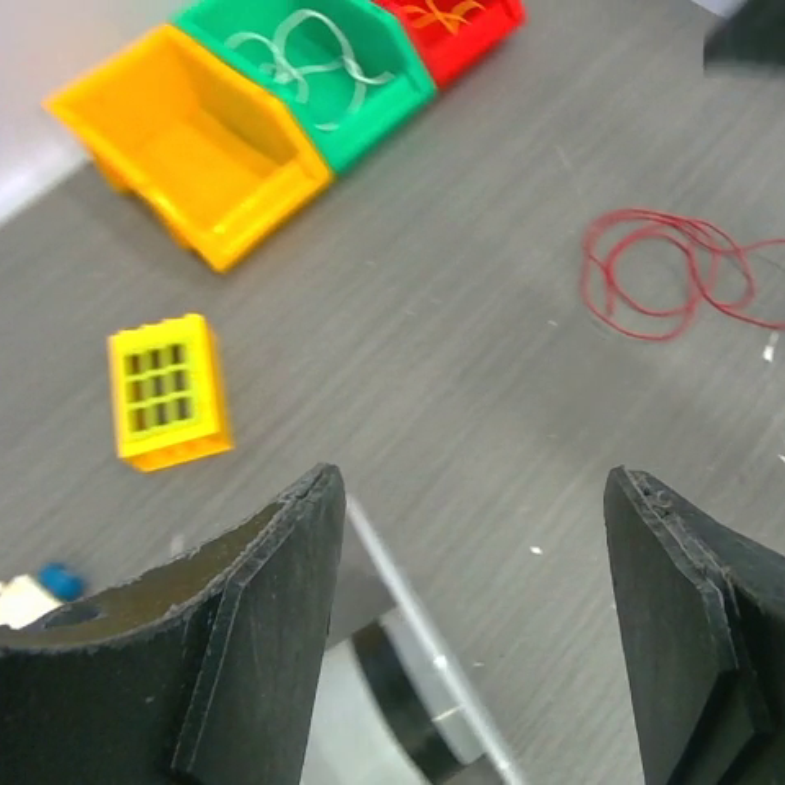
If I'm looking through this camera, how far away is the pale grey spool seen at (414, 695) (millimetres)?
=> Approximately 308 mm
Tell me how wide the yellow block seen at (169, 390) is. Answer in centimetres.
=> Approximately 7.0 cm
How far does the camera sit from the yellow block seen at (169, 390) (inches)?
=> Approximately 18.9 in
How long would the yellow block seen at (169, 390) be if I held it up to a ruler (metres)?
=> Approximately 0.102 m
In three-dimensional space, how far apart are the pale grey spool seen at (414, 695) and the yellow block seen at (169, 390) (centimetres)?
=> Approximately 28.9 cm
